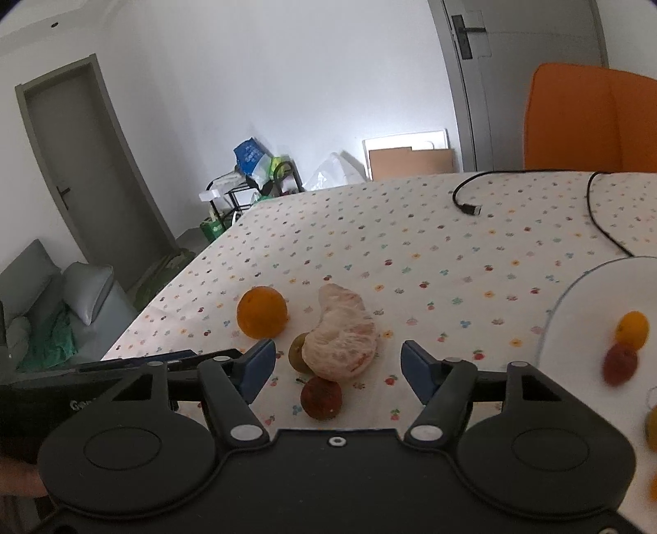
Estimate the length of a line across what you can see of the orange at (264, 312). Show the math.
Actual size ≈ 4.2 cm
Endpoints: (236, 318), (287, 308)
Apparent size = √((287 - 236)² + (318 - 308)²) = 52 px
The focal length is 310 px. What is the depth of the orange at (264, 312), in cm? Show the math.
Depth = focal length × actual size / apparent size = 310 × 4.2 / 52 = 25.0 cm
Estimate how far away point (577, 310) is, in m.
0.136
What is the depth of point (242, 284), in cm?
32.4
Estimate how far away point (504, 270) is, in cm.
22.4
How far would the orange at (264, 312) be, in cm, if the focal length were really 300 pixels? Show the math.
Depth = focal length × actual size / apparent size = 300 × 4.2 / 52 = 24.2 cm
